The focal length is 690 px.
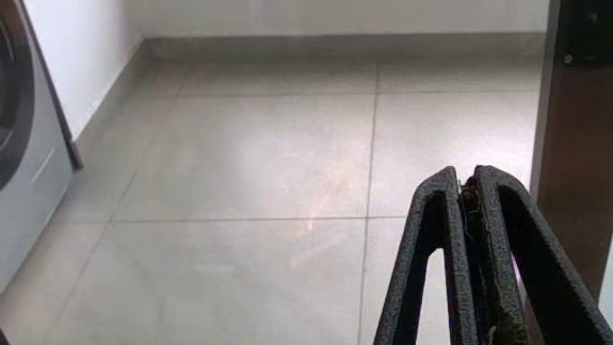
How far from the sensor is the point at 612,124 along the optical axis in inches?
21.25

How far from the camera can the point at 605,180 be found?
575mm

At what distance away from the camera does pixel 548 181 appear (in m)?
0.592

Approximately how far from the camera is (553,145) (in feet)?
1.864

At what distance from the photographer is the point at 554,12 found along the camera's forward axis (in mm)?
503
